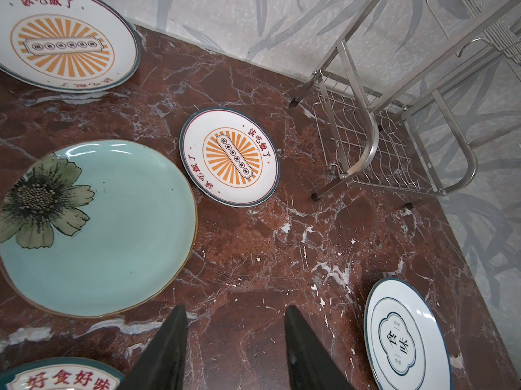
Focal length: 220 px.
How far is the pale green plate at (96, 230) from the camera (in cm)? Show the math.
Real size ~ 19.1 cm
Edges: (72, 145), (120, 312)
Size in the image = sqrt((120 - 72)**2 + (312 - 145)**2) = 174 px
Depth = focal length * real size / size in the image = 220 * 19.1 / 174 = 24.1 cm
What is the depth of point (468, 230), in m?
0.625
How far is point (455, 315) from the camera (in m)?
0.482
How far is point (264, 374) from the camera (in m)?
0.281
